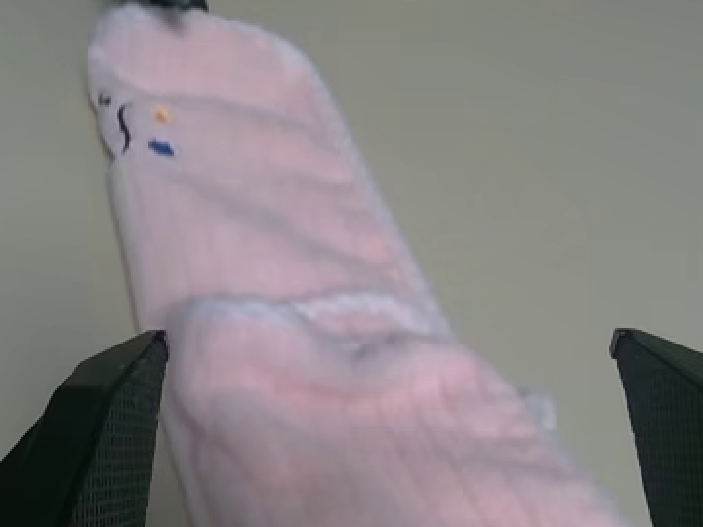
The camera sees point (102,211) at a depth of 11.9 in.
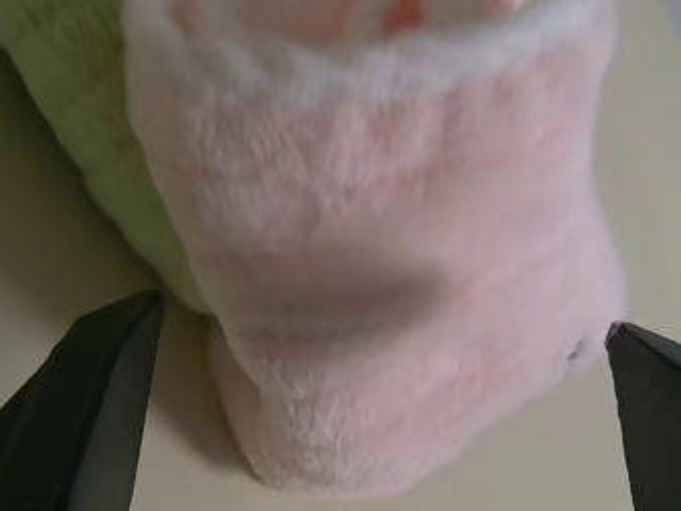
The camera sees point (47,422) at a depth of 3.3 in.
